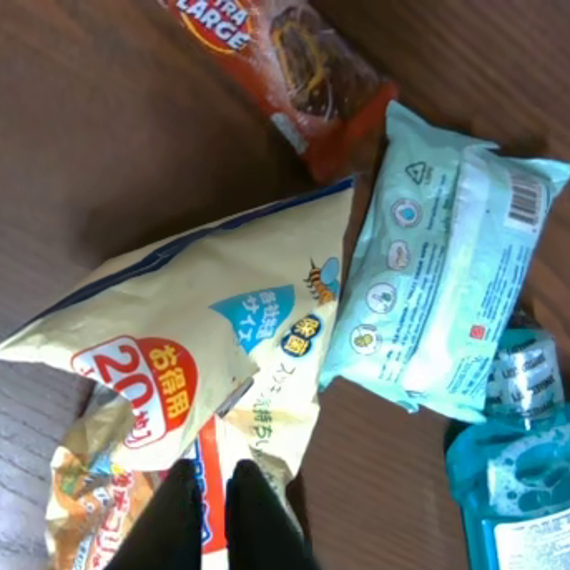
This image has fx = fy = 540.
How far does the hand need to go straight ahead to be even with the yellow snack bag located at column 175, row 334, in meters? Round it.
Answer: 0.07
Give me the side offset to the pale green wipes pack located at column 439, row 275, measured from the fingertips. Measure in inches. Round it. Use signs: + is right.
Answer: 4
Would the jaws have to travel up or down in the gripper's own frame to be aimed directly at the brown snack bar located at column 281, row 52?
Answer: up
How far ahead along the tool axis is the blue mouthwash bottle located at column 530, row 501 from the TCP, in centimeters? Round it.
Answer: 10
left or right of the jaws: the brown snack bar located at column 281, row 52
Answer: right
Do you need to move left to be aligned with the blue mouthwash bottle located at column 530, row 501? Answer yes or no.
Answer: No.
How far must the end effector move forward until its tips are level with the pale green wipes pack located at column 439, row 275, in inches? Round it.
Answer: 5
